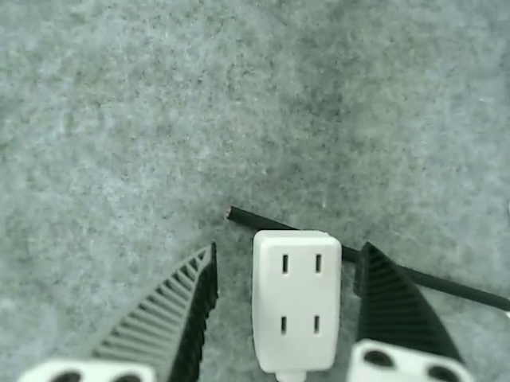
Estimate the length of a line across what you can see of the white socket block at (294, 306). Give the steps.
Physical size ~ 3.1 cm
Edges: (252, 306), (339, 306)
Size in the image = 339 - 252 = 87 px
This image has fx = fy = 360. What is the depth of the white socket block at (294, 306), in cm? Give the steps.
Depth = focal length * physical size / size in the image = 360 * 3.1 / 87 = 12.8 cm
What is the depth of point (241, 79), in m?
0.148
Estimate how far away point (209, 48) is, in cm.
14.7
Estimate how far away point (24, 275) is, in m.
0.132
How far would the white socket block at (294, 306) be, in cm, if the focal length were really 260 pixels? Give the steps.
Depth = focal length * physical size / size in the image = 260 * 3.1 / 87 = 9.3 cm
